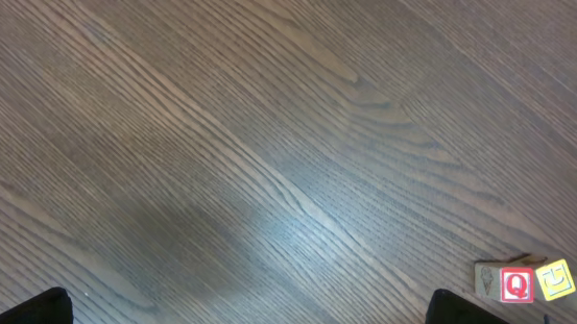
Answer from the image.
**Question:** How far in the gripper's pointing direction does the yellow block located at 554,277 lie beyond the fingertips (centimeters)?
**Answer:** roughly 16.0 cm

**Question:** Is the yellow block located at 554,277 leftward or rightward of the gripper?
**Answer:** right

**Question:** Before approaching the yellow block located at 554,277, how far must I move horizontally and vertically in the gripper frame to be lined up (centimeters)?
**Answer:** right by 27.2 cm, then down by 12.8 cm

